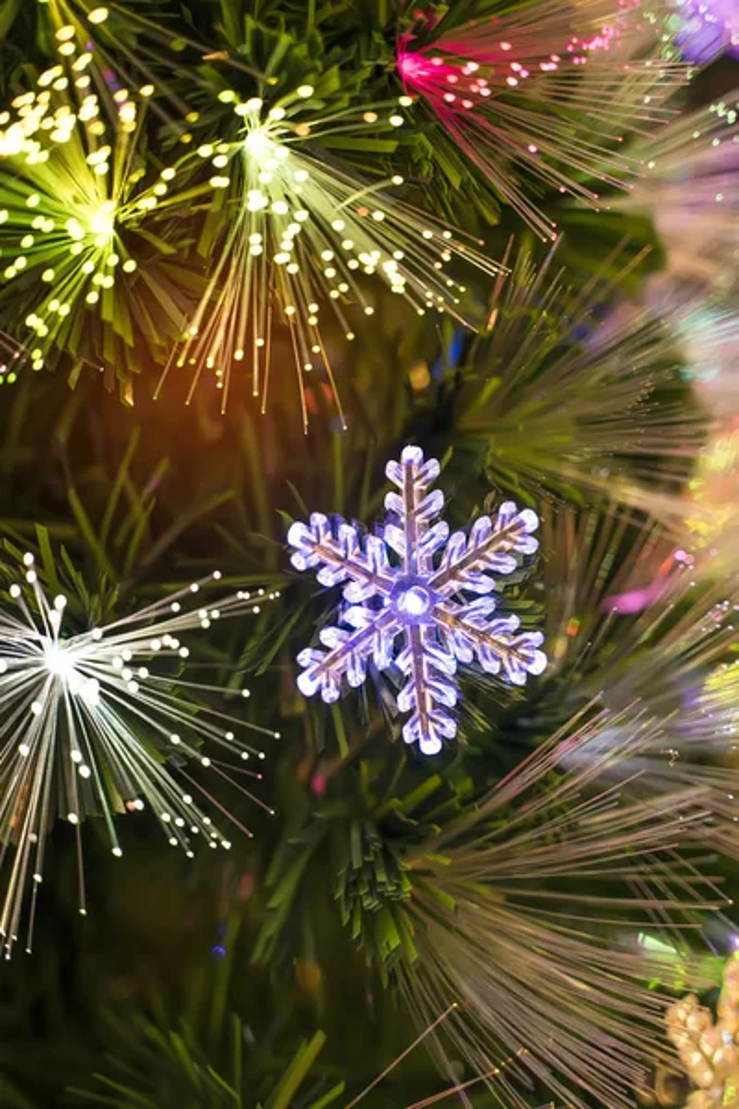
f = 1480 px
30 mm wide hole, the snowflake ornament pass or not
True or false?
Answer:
false
